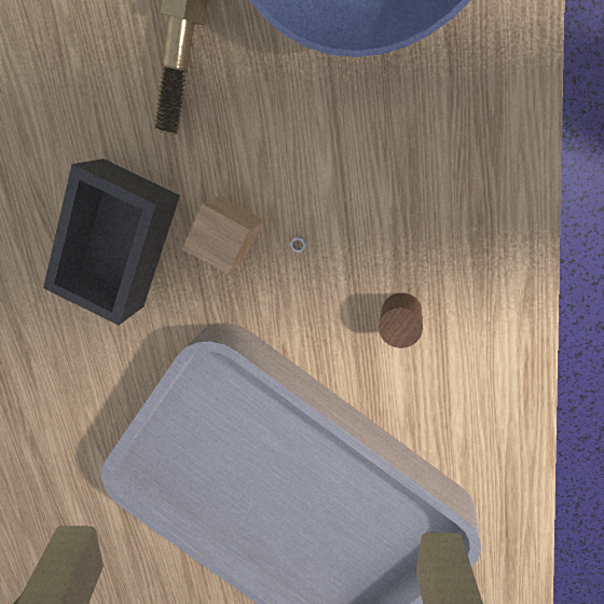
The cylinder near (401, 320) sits 0.329 metres from the camera.
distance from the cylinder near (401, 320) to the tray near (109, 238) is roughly 0.214 metres
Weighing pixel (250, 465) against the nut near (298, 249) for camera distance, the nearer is the nut near (298, 249).
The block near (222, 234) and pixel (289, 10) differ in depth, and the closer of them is pixel (289, 10).
